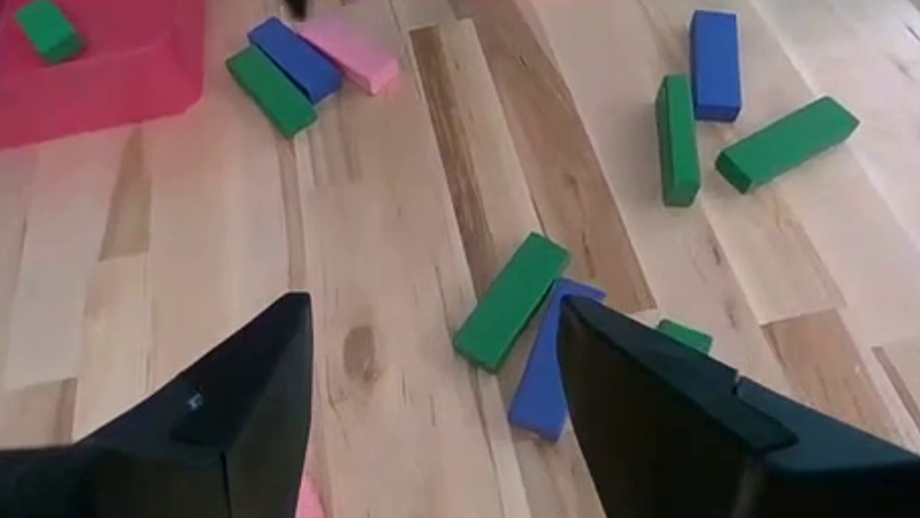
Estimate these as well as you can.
Operator: Which edge should a side-to-side scan start from, left or right, if the green block located at x=486, y=338 is meant to come ahead of the blue block located at x=714, y=27?
Robot: Left.
Operator: Does nudging the green block located at x=486, y=338 on its left side, as the camera sees it, move it farther or closer, relative to the blue block located at x=714, y=27?
Robot: Closer.
